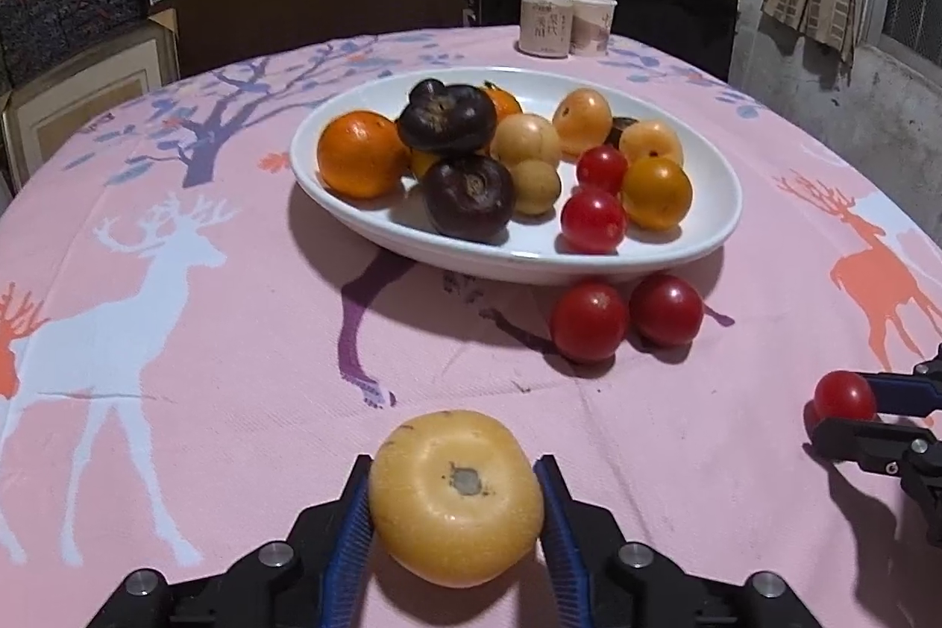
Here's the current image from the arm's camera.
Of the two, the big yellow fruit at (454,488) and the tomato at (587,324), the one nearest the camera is the big yellow fruit.
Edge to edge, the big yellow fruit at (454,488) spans 4.0 cm.
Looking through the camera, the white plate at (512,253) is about 15.5 cm away.
